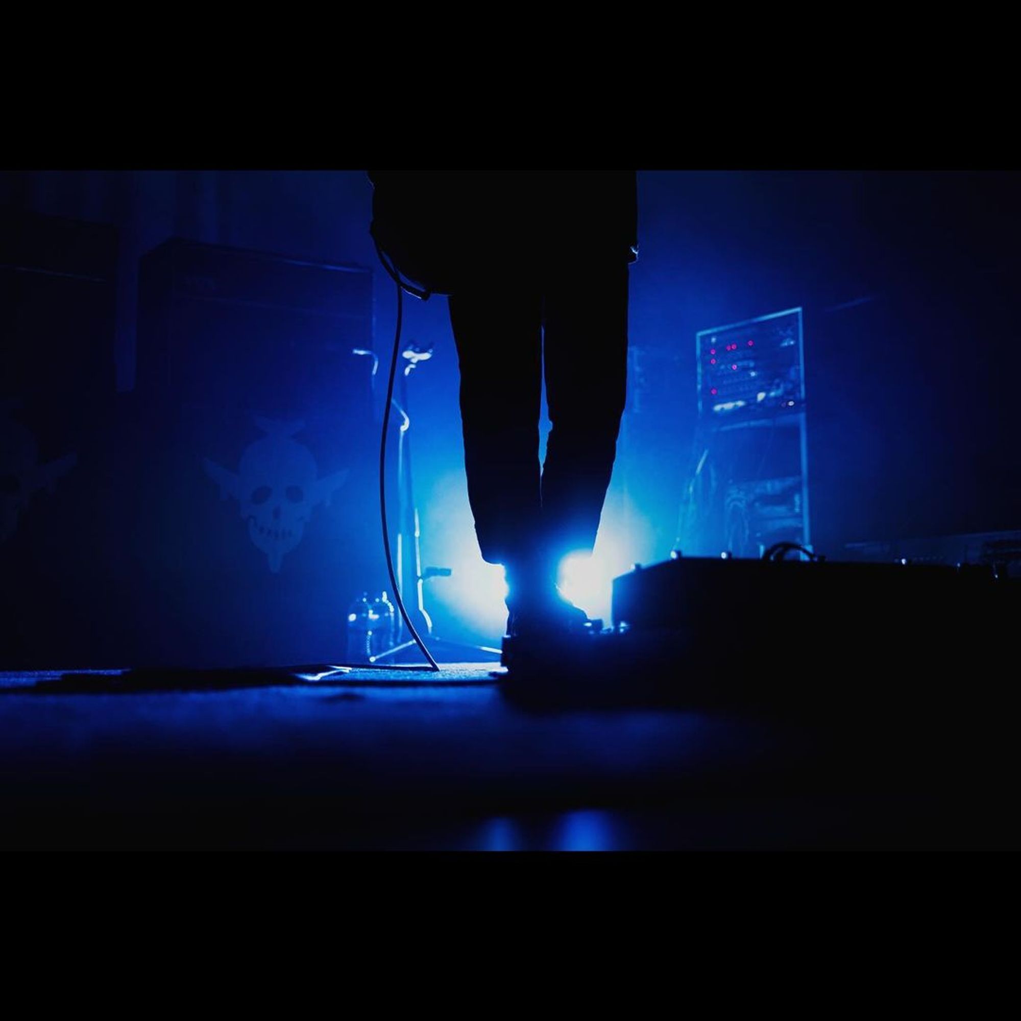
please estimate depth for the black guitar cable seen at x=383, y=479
The depth is 297.9 cm.
